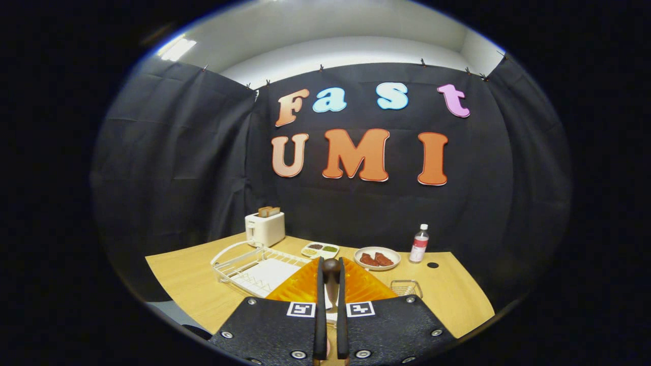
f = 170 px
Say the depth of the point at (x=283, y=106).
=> About 0.993 m.
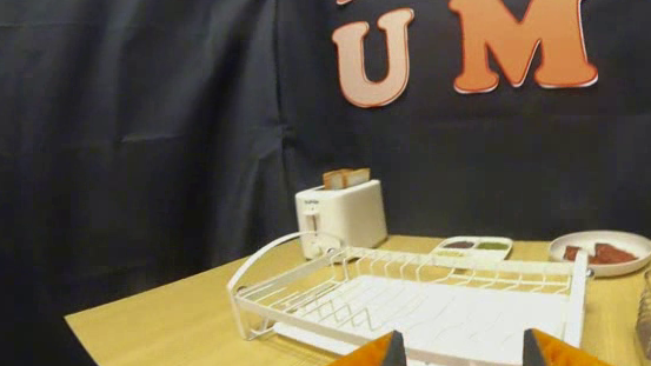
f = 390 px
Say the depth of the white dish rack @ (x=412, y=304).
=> About 0.494 m.
